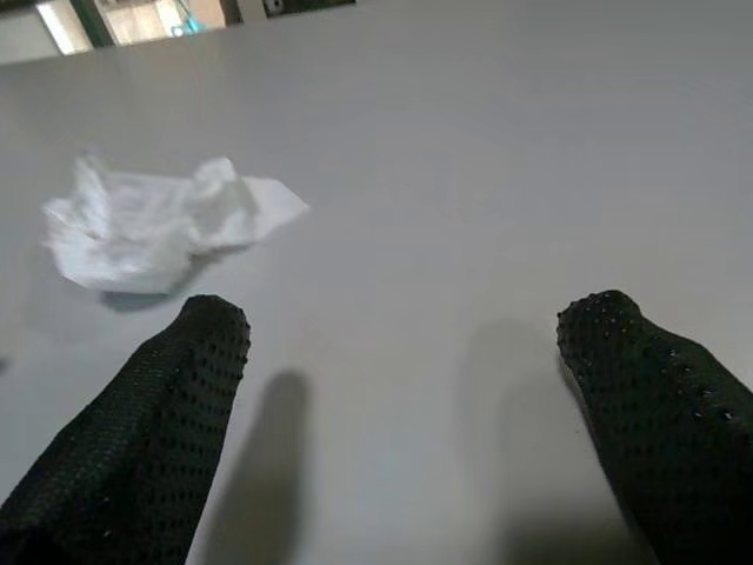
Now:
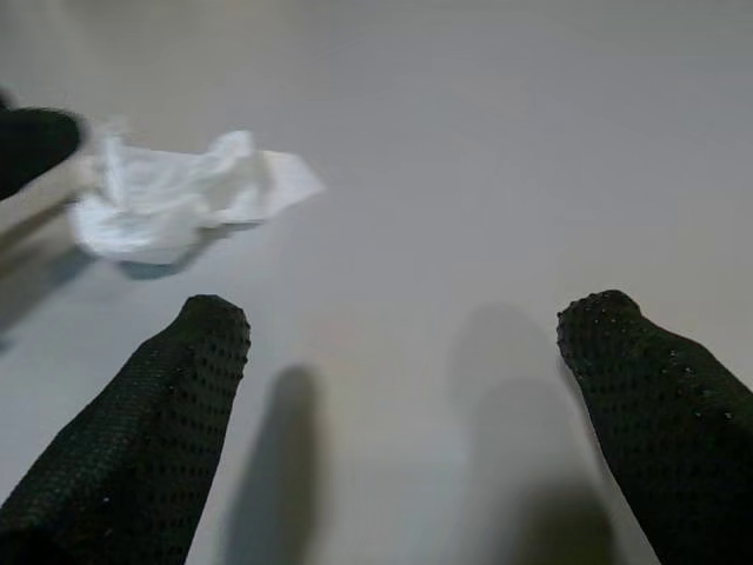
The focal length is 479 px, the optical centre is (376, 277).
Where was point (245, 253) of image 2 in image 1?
[236, 277]
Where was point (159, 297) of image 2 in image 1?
[149, 327]
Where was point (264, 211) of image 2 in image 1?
[252, 233]
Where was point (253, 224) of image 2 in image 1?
[243, 247]
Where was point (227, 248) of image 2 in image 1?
[216, 274]
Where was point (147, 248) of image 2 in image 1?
[137, 276]
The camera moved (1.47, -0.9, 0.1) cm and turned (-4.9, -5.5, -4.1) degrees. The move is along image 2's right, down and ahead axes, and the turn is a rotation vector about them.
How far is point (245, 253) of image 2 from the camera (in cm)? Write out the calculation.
In image 1: (236, 277)
Lens distortion: small
Corrected for the turn = (236, 277) rotated by (4.9, 5.5, 4.1) degrees = (286, 228)
Disparity in x = 286 - 245 = 41 px
Pixels from centre = 286 - 376 = -90 px
Depth = (focal length * move right - pixels from centre * move ahead) / disparity = (479 * 1.47 - (-90) * 0.1) / 41 = (704.13 - (-9)) / 41 = 713.13 / 41 = 17.4 cm
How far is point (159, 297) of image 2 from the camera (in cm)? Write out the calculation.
In image 1: (149, 327)
Lens distortion: small
Corrected for the turn = (149, 327) rotated by (4.9, 5.5, 4.1) degrees = (202, 271)
Disparity in x = 202 - 159 = 43 px
Pixels from centre = 202 - 376 = -174 px
Depth = (focal length * move right - pixels from centre * move ahead) / disparity = (479 * 1.47 - (-174) * 0.1) / 43 = (704.13 - (-17.4)) / 43 = 721.53 / 43 = 16.8 cm
